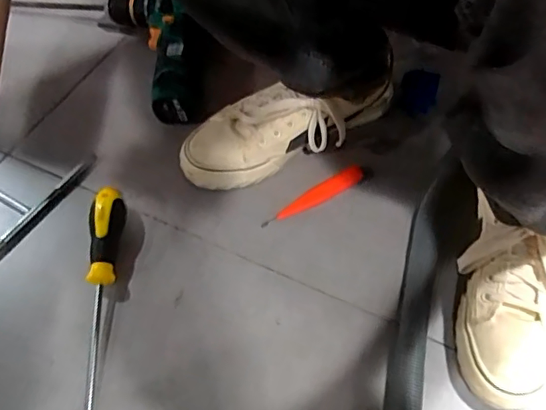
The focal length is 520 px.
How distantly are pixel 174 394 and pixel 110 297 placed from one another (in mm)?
114

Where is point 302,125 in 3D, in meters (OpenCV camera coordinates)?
(0.032, -0.084, 0.551)

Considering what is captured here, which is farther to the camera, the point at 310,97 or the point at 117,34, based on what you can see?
the point at 117,34

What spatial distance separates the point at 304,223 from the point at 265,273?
7.3 centimetres

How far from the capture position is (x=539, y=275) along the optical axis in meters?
0.45

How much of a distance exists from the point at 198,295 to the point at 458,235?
269 millimetres

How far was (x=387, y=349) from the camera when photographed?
1.566ft

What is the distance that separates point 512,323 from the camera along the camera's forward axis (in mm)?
440

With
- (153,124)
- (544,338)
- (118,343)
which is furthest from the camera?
(153,124)

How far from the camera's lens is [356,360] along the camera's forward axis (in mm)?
476

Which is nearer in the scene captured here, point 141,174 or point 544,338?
point 544,338

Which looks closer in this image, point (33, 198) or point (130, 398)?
point (130, 398)

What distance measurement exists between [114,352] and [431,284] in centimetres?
30.5

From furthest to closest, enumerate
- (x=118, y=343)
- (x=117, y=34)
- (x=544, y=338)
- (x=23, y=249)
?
(x=117, y=34) > (x=23, y=249) > (x=118, y=343) > (x=544, y=338)

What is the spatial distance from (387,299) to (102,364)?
27.2 cm

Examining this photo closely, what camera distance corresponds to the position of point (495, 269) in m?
0.45

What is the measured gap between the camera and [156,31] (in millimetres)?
677

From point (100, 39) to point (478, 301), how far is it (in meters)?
0.59

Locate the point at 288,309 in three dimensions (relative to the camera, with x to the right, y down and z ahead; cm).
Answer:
(1.6, 10.3, 51.5)

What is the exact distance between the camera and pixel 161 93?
1.982ft

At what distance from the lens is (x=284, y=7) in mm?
379

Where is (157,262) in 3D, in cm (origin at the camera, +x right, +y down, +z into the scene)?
(-11.7, 5.9, 54.1)

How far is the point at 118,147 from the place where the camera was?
628mm
